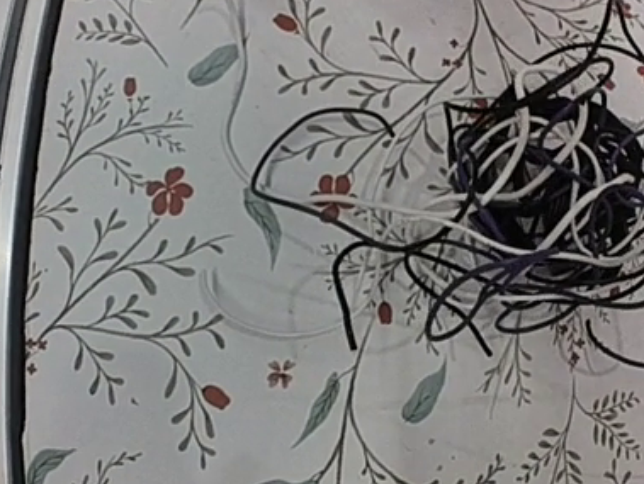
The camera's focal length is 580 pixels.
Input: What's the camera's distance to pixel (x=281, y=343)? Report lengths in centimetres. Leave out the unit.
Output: 21.2
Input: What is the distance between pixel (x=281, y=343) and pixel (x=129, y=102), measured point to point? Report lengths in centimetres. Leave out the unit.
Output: 11.4
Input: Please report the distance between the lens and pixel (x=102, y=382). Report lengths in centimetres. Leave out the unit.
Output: 20.5
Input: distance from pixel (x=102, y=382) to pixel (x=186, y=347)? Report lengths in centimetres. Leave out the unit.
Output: 3.6
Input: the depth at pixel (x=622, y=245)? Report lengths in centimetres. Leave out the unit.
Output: 18.7
